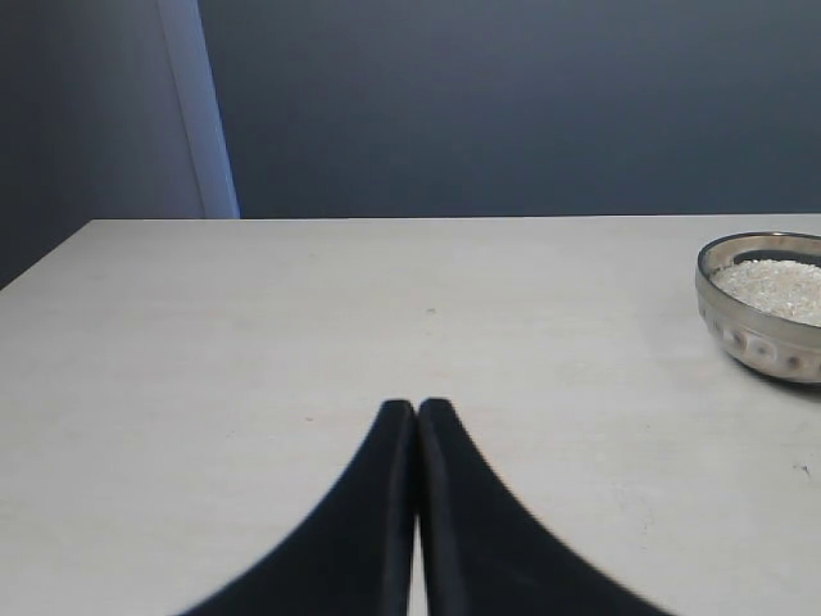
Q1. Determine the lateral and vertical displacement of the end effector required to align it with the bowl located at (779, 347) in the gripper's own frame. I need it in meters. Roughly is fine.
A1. Right by 0.24 m; down by 0.11 m.

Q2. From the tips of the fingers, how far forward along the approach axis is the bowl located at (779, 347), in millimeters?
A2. 267 mm.

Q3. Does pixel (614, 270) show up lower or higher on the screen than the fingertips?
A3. Higher.

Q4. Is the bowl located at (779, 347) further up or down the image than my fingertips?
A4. Up.

